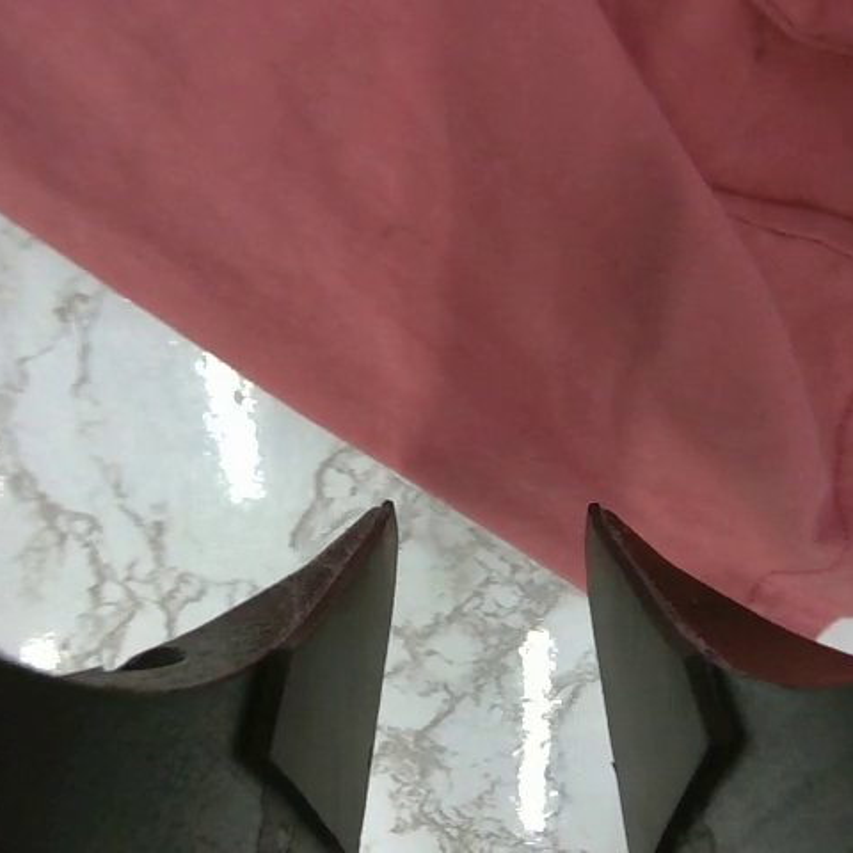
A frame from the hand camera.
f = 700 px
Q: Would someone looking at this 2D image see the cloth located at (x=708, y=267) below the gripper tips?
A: No.
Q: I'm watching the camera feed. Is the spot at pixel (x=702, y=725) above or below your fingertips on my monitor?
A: In the image, the spot at pixel (x=702, y=725) is below the fingertips.
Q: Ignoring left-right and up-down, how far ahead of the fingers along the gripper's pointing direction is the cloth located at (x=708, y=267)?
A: 4.2 centimetres ahead.
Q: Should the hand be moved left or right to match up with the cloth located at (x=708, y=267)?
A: Right, that's it.
